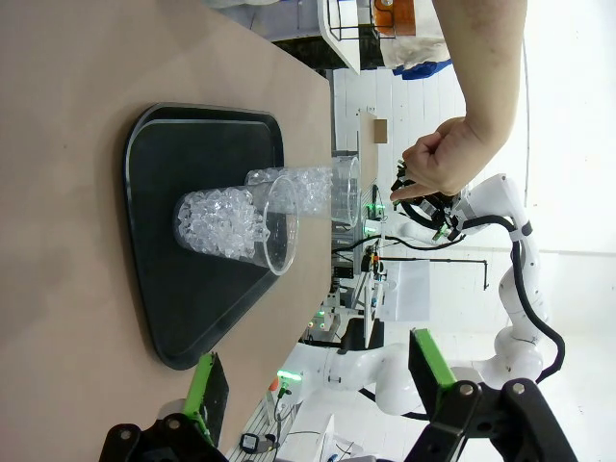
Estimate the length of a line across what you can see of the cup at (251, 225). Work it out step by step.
Real span ≈ 12.7 cm
Endpoints: (173, 225), (297, 225)
Span in the image = 297 − 173 = 124 px
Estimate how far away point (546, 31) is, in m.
2.390
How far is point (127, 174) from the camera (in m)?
0.241
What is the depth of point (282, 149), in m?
0.527
